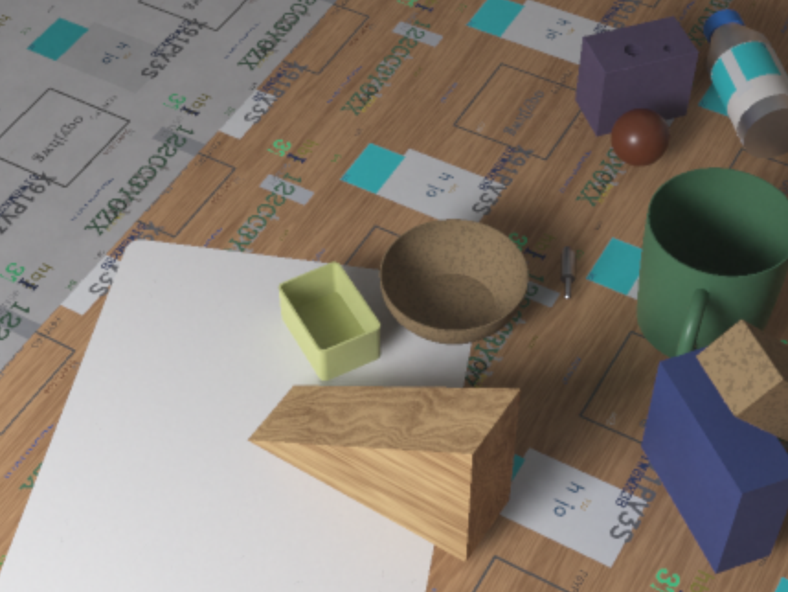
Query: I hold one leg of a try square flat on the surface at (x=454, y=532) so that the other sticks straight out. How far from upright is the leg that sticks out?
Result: 90°
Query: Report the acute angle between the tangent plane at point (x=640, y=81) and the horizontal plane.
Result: 90°
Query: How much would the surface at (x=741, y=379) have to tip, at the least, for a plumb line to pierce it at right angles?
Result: 43°
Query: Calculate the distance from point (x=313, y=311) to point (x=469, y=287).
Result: 11.0 cm
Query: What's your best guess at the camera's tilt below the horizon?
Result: 50°
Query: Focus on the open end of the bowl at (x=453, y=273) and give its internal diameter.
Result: 9.7 cm
